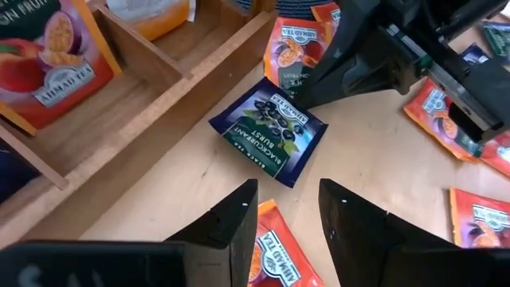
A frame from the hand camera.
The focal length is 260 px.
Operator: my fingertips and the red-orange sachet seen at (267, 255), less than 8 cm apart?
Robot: yes
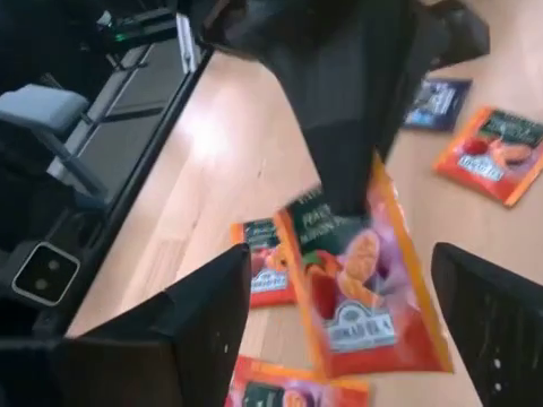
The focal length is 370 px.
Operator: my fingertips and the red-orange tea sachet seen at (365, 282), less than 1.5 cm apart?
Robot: no
